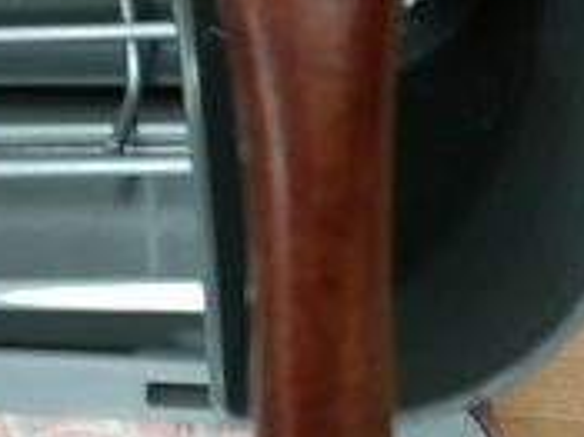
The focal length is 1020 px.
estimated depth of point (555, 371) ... 34 centimetres
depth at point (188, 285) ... 18 centimetres
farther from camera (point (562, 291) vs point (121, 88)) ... point (121, 88)
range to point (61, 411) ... 20 centimetres
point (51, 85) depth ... 25 centimetres
